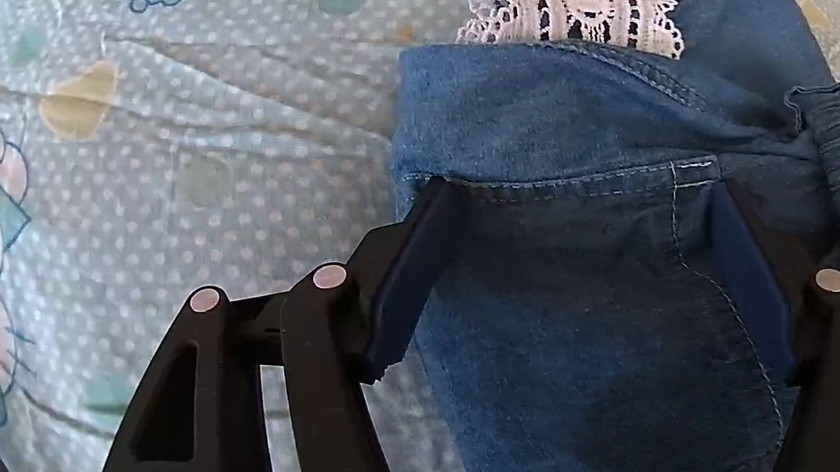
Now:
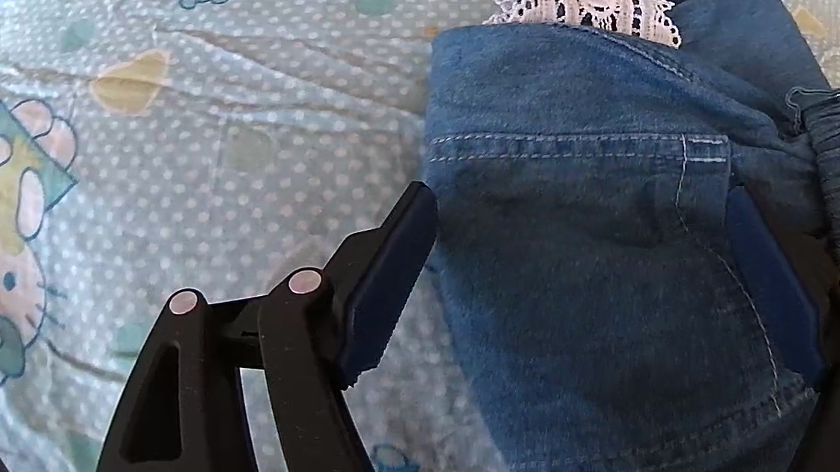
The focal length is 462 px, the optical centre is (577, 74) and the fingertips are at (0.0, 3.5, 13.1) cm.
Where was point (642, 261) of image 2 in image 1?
[635, 309]
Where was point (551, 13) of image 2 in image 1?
[534, 24]
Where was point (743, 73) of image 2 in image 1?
[745, 79]
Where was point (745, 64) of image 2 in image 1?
[748, 68]
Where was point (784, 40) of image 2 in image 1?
[792, 38]
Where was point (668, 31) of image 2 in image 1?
[670, 35]
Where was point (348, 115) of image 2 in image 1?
[310, 138]
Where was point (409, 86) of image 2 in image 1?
[378, 101]
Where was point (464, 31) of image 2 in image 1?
[433, 52]
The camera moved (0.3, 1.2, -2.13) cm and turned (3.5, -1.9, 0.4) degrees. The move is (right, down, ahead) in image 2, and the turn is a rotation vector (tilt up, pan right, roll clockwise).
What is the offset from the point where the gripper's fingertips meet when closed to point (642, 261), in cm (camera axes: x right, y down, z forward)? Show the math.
Match in image 1: (635, 309)
Lens distortion: too large to triangulate
Depth ≈ 11.1 cm
Right of the camera ≈ 1.7 cm
Down from the camera ≈ 4.8 cm
From the fingertips = (right, down, depth) - fingertips = (1.7, 4.8, 11.1) - (0.0, 3.5, 13.1) = (1.7, 1.3, -2.0) cm
If I closed now, would that point be between the fingertips? yes
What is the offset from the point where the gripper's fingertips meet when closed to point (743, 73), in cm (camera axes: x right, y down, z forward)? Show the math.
Match in image 1: (745, 79)
Lens distortion: small
With the camera's turn undone = (745, 79) rotated by (-3.5, 1.9, -0.4) degrees = (763, 106)
Shift in y = 106 - 73 = 33 px
Pixels from centre = 106 - 74 = 32 px
Depth = (focal length × move down - pixels from centre × move ahead) / shift = (462 × 1.2 - 32 × (-2.13)) / 33 = (554.4 - (-68.16)) / 33 = 622.56 / 33 = 18.9 cm
Right of the camera ≈ 7.1 cm
Down from the camera ≈ 0.0 cm
From the fingertips = (right, down, depth) - fingertips = (7.1, 0.0, 18.9) - (0.0, 3.5, 13.1) = (7.1, -3.5, 5.8) cm
If I closed now, would that point be between the fingertips? no
